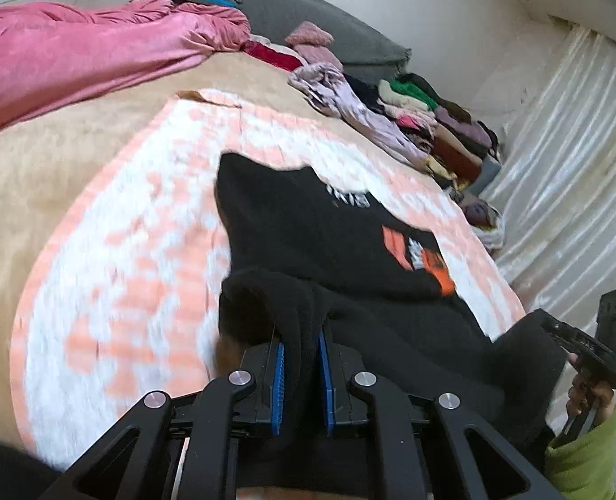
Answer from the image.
what depth is the spot at pixel 513,313 at
(Unit: centimeters) Roughly is fine. Answer in JSON. -> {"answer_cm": 55}
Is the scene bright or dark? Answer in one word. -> Bright
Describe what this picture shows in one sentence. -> A gripper with blue-edged fingers is at a black garment lying on a patterned orange-and-white cover, with a pile of clothes and a pale curtain behind.
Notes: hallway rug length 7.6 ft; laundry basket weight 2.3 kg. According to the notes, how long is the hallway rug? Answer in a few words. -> 7.6 ft long
What's the camera depth reading for the orange-and-white blanket located at 125,276 (centimeters)? Roughly is fine. Answer in JSON. -> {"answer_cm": 18}
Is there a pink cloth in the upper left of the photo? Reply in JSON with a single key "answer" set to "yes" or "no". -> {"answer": "yes"}
Please give distance of the black garment located at 327,240 from the orange-and-white blanket located at 125,276. (Unit: centimeters) Roughly is fine. Answer in JSON. -> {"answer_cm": 21}
